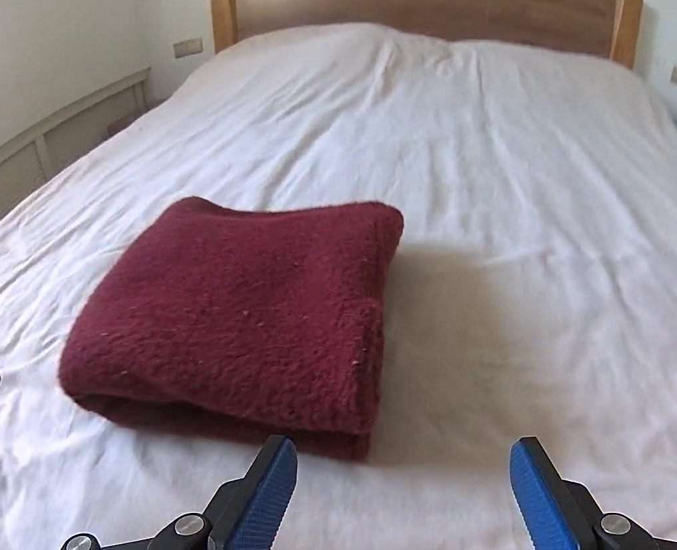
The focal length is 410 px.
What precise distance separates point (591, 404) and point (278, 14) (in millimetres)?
1827

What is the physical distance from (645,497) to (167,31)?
2.285 meters

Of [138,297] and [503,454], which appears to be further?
[138,297]

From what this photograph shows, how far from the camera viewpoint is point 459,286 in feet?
1.157

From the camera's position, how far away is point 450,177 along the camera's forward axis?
20.99 inches

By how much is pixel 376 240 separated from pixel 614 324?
8.71 inches

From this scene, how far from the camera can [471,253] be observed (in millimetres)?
392

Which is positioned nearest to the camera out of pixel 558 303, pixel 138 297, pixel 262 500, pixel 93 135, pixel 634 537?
pixel 634 537

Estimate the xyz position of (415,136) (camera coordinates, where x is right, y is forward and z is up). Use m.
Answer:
(0.125, 0.671, 0.241)

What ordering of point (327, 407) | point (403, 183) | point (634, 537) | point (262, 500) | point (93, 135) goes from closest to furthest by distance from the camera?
point (634, 537), point (262, 500), point (327, 407), point (403, 183), point (93, 135)

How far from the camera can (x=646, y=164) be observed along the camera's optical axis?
611mm

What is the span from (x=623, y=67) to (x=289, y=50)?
47.95 inches

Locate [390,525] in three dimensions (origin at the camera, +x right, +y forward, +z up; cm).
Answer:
(2.5, 19.6, -13.9)

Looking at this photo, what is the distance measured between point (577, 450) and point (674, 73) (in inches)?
77.35

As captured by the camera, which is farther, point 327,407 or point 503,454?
point 503,454

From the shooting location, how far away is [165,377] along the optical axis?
21.5 cm

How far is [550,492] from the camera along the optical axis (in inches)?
2.85

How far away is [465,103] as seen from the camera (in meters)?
0.853

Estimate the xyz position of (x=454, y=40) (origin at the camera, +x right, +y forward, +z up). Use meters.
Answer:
(0.419, 1.425, 0.977)

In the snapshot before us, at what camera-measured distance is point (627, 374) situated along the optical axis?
254mm

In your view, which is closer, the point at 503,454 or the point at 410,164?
the point at 503,454

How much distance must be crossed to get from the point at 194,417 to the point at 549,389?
25.3cm

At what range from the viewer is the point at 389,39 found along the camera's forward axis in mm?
1165
